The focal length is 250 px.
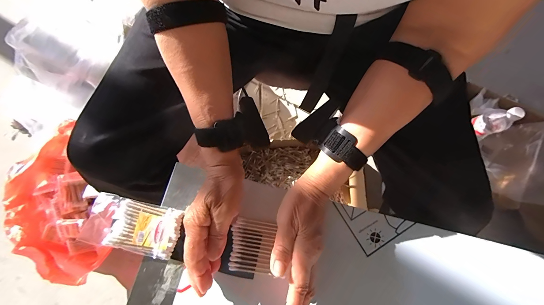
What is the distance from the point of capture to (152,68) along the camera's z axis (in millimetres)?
334

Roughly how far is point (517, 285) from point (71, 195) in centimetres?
93.0

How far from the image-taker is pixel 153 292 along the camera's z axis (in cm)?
31.9

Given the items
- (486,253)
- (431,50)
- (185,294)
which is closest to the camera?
(431,50)

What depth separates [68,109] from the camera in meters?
0.829

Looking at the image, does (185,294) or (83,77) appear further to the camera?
(83,77)

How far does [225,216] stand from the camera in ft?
0.889

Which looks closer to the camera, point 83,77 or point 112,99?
point 112,99

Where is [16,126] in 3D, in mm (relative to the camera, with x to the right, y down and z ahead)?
(-845, -85, 828)

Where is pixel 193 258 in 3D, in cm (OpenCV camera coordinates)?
(-8.4, 11.4, 26.9)

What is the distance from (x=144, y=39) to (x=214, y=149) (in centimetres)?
18.5

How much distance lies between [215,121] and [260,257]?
188 millimetres

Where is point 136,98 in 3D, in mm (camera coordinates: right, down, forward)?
(-185, -74, 342)

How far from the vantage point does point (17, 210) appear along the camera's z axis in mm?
622

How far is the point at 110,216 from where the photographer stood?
324mm

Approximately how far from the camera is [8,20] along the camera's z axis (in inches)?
41.49

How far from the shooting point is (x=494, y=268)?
0.367 metres

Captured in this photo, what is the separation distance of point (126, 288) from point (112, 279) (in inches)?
1.95

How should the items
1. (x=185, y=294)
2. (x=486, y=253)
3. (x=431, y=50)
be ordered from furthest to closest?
(x=486, y=253) > (x=185, y=294) > (x=431, y=50)

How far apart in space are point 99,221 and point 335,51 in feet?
1.208

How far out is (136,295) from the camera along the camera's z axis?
318mm

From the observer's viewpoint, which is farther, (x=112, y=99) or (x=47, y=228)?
(x=47, y=228)

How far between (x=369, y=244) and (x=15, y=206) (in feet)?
2.702
